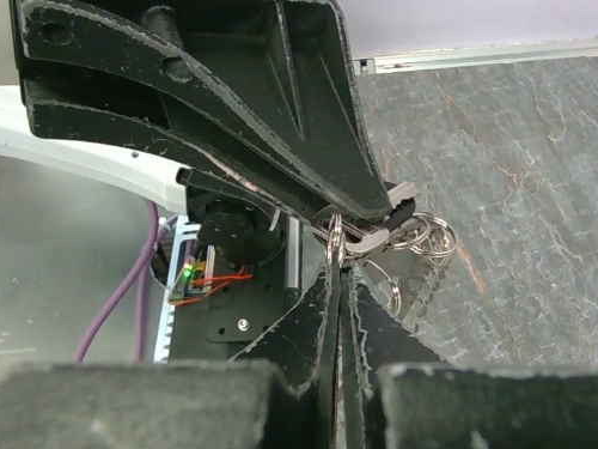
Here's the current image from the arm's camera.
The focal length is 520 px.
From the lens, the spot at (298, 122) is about 171 millimeters away.
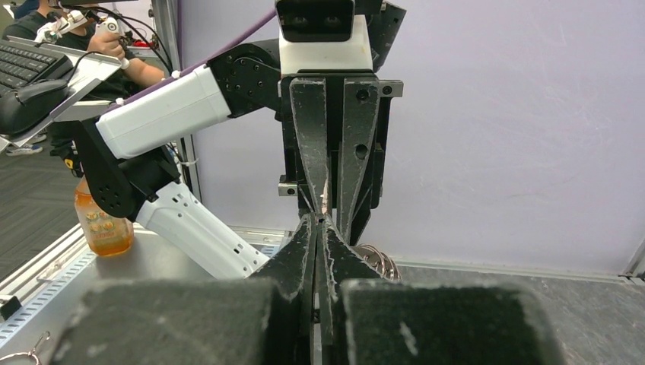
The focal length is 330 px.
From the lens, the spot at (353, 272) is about 83 millimeters away.
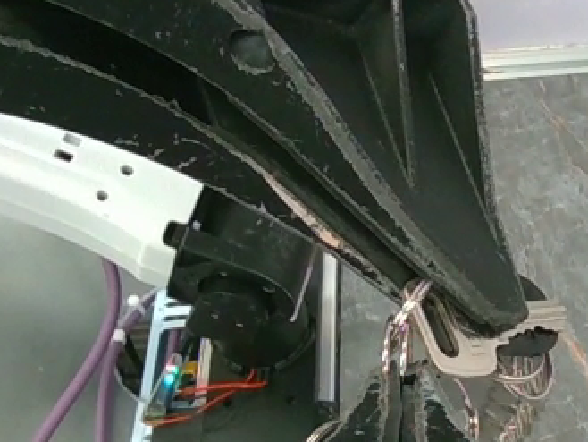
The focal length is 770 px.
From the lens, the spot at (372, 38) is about 177 millimeters away.
